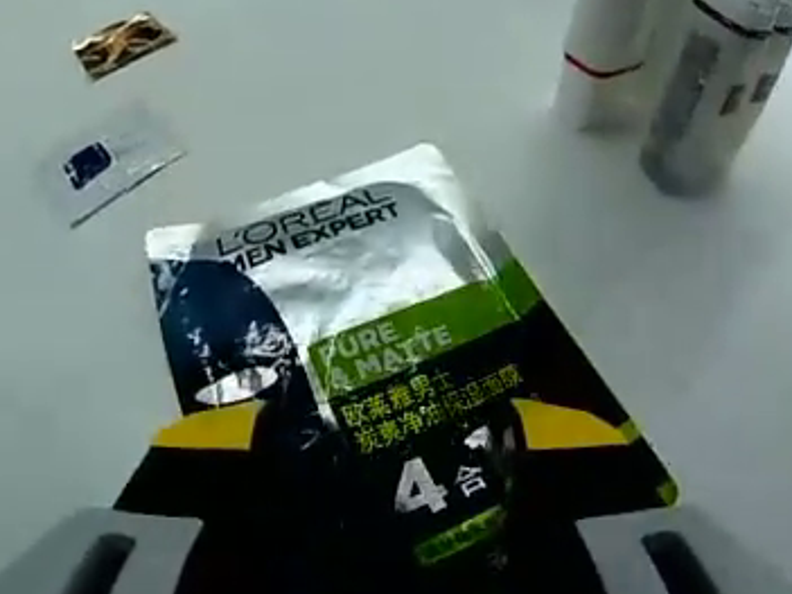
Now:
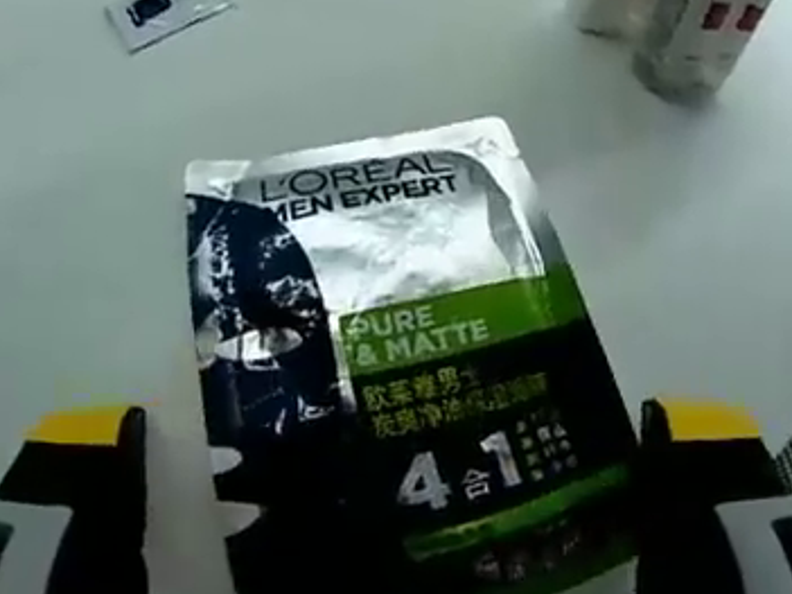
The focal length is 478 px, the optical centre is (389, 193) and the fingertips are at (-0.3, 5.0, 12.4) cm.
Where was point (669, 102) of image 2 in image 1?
[683, 197]
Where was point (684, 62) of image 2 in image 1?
[698, 151]
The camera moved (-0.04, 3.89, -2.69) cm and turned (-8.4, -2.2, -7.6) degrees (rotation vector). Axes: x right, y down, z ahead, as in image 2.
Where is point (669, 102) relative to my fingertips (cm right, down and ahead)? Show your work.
In image 1: (683, 197)
Lens distortion: too large to triangulate
Depth by eye ~ 20.6 cm
Right of the camera ~ 13.9 cm
Down from the camera ~ -4.5 cm
From the fingertips = (right, down, depth) - fingertips = (13.9, -4.5, 20.6) - (-0.3, 5.0, 12.4) = (14.2, -9.5, 8.2) cm
Would the fingertips close on that exact spot? no
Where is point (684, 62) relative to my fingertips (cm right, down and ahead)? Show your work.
In image 1: (698, 151)
Lens distortion: too large to triangulate
Depth by eye ~ 18.6 cm
Right of the camera ~ 13.7 cm
Down from the camera ~ -6.1 cm
From the fingertips = (right, down, depth) - fingertips = (13.7, -6.1, 18.6) - (-0.3, 5.0, 12.4) = (14.0, -11.1, 6.2) cm
Would the fingertips close on that exact spot? no
